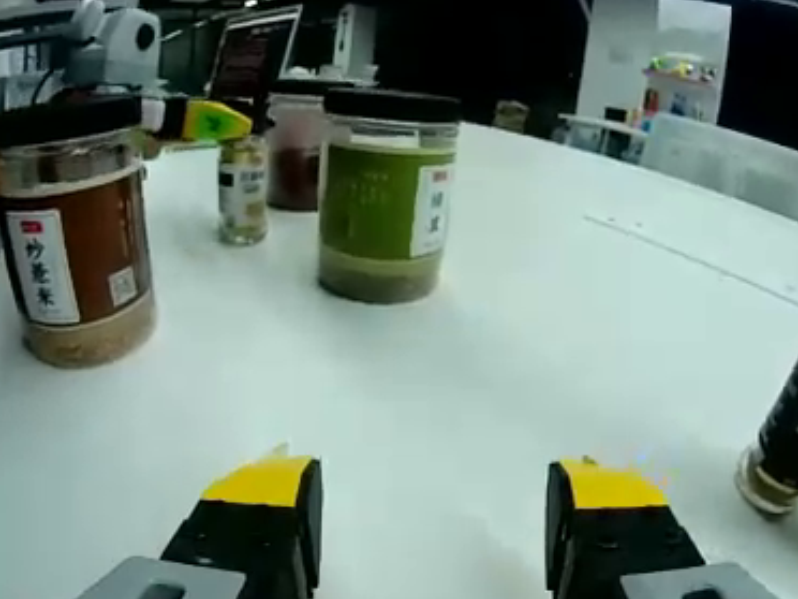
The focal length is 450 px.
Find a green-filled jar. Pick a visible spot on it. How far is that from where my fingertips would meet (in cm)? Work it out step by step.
Where the fingertips would meet: pixel (469, 437), depth ≈ 12.8 cm
Green-filled jar: pixel (391, 140), depth ≈ 23.2 cm
Ahead = object depth − fingertip depth = 23.2 − 12.8 = 10.4 cm
Right of the fingertips ≈ -3.3 cm
Down from the fingertips ≈ -11.4 cm
Total distance = √(ahead² + right² + down²) = √(10.4² + (-3.3)² + (-11.4)²) = 15.8 cm
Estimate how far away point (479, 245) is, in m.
0.378
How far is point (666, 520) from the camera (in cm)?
7.1
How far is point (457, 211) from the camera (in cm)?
46.5
